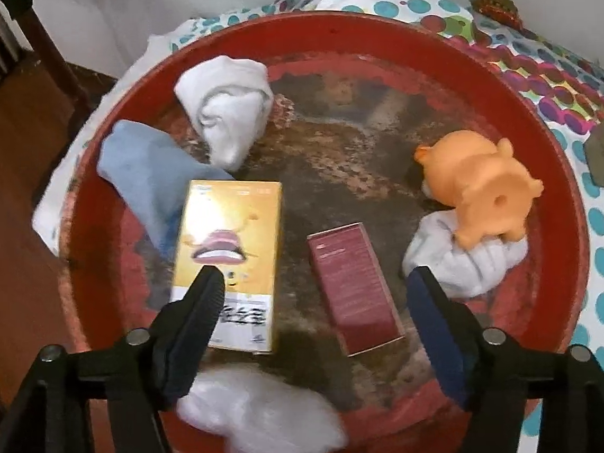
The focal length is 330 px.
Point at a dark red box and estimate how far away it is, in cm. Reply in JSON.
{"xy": [354, 293], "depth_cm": 14.5}
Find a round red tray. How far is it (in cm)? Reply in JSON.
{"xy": [566, 166], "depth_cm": 16.7}
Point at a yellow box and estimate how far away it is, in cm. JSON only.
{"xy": [230, 246], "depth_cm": 15.3}
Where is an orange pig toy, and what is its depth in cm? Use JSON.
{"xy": [481, 188], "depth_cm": 13.8}
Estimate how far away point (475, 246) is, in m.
0.152
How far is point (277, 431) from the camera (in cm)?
10.2
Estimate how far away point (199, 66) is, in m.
0.207
